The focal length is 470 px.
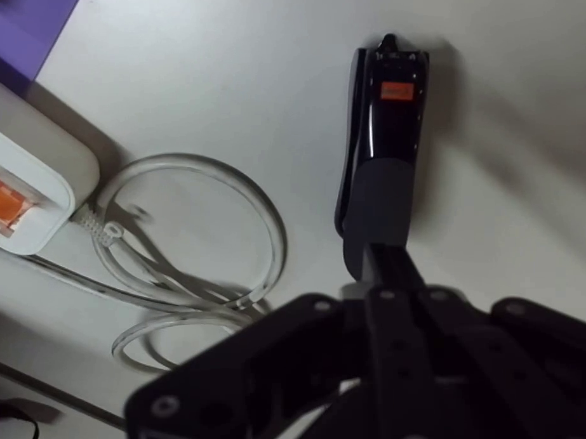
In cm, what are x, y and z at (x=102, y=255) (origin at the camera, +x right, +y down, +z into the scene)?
(-13.0, 2.5, 32.1)

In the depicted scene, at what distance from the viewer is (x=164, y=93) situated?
272 mm

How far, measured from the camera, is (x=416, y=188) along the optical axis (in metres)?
0.295

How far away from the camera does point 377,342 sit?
9.8cm

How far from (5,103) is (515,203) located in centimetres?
31.0

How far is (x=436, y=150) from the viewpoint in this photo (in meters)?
0.280

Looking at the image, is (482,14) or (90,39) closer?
(482,14)

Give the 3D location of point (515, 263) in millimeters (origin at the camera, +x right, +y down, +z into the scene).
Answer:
(156, 31, 323)

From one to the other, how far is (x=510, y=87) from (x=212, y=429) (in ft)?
0.800

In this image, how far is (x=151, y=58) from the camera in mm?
262

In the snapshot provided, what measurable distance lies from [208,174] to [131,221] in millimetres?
73

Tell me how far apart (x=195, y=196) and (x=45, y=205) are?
87 mm

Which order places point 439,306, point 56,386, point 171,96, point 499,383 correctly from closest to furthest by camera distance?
point 499,383 < point 439,306 < point 171,96 < point 56,386

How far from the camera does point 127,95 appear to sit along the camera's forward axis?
0.900 feet

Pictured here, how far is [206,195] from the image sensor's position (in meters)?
0.308

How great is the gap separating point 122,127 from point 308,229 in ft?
0.440

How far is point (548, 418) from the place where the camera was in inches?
2.93

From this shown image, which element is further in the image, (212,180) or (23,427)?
(23,427)

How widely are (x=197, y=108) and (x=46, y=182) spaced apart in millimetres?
94

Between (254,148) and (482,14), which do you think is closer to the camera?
(482,14)

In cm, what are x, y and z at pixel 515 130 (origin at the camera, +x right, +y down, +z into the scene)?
(13.0, -5.2, 27.0)

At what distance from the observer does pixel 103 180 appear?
308mm

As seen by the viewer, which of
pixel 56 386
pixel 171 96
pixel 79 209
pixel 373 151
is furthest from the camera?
pixel 56 386
